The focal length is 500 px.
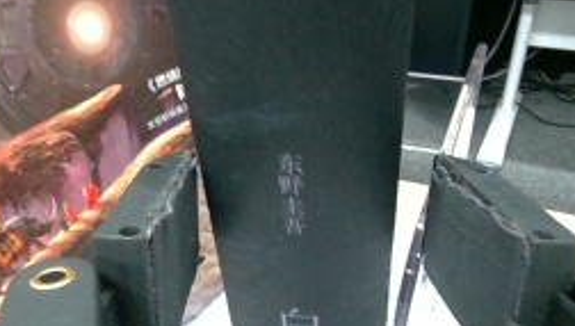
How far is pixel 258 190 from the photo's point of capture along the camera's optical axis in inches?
3.54

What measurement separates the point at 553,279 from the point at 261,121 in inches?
1.98

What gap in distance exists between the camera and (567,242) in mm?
71

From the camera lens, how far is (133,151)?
23.1 cm

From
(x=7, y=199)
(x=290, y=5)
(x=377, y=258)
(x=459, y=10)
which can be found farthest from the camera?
(x=459, y=10)

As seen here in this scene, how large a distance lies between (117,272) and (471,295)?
0.06 m

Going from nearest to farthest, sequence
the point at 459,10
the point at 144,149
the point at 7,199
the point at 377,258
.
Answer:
the point at 377,258
the point at 7,199
the point at 144,149
the point at 459,10

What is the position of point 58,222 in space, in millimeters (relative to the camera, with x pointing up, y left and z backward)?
(-25, 95, -202)

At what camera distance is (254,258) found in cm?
9.8

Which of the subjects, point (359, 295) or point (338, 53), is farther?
point (359, 295)

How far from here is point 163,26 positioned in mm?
233

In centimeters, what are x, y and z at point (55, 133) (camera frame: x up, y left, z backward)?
(1.2, 9.4, -19.9)

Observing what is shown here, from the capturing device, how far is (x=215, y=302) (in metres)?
0.28

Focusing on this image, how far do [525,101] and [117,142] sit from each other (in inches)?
73.79

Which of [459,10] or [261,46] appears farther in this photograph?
[459,10]

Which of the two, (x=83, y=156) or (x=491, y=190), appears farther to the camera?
(x=83, y=156)

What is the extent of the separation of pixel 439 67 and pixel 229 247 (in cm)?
157.5

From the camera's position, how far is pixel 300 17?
7.4cm

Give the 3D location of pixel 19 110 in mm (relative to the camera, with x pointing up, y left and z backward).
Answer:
(20, 102, -186)

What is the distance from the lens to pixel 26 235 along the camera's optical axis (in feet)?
0.63

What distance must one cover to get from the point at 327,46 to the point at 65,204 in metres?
0.17

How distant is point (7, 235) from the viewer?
18.5 cm

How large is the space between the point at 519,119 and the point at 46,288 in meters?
1.87
